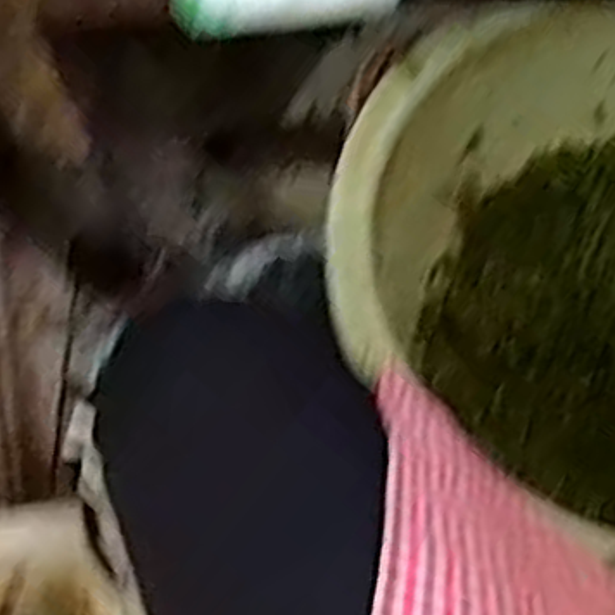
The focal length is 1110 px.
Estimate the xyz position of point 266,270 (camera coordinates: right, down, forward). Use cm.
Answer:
(-3.1, -2.9, 85.7)

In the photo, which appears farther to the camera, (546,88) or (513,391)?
(546,88)

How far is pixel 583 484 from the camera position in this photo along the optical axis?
0.664 m

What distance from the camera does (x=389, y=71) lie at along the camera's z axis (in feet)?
2.121

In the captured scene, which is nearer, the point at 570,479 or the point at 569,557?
the point at 569,557

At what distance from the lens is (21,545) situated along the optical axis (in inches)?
22.48

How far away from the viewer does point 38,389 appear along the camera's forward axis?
0.934 meters

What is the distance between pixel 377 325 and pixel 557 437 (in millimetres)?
158

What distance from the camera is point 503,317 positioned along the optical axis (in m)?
0.678

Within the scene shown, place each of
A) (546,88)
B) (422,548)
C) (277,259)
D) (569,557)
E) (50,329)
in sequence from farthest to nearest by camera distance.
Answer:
(50,329) → (277,259) → (546,88) → (569,557) → (422,548)

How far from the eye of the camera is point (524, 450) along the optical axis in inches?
26.77

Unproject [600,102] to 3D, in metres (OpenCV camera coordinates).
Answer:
(0.201, -0.140, 0.748)

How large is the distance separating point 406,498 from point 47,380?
0.558 meters

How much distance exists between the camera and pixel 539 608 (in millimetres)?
440

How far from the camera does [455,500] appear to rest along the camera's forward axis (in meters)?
0.455

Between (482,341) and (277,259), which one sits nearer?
(482,341)

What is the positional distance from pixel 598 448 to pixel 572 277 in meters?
0.104

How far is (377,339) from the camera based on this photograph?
1.904 feet

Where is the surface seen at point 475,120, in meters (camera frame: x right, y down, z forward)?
(0.117, -0.130, 0.763)

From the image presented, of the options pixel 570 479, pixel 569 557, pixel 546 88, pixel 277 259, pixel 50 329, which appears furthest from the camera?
pixel 50 329

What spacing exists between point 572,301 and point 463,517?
10.17 inches

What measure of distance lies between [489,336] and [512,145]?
0.171 meters

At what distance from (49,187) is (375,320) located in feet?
1.087
